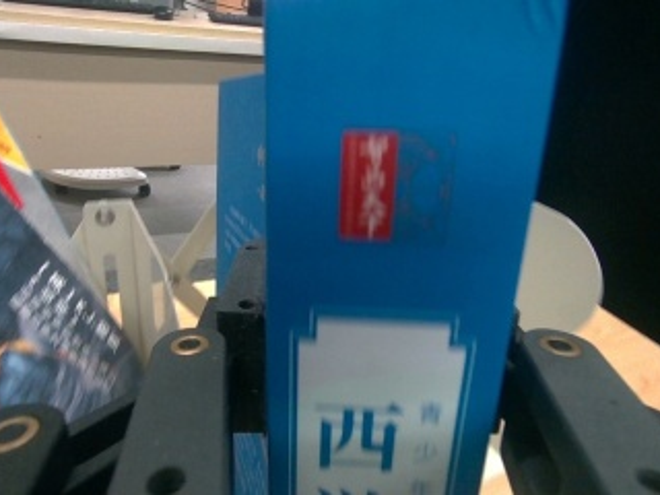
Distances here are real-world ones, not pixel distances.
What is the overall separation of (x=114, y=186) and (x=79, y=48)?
757mm

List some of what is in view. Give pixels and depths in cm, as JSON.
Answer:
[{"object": "beige rack", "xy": [120, 269], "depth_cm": 24.2}]

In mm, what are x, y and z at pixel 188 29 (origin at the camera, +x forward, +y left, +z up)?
(1264, 410, 630)

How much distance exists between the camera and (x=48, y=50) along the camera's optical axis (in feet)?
3.651

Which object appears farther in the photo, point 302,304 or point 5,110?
point 5,110

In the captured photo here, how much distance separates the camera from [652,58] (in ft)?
3.670

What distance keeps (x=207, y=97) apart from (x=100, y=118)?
12.60 inches

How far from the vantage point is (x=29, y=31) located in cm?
105.8

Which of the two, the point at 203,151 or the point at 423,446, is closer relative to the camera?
the point at 423,446

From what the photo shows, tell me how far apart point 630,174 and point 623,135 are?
0.336ft

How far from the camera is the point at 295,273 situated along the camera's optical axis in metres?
0.060

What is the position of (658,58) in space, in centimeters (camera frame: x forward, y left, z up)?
(110.6, -77.4, 44.6)

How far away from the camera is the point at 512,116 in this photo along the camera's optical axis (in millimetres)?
53

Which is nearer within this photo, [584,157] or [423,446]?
[423,446]

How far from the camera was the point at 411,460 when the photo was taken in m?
0.071

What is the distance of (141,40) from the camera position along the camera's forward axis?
3.877ft

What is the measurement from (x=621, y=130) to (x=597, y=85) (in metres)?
0.146

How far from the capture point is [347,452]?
70 millimetres
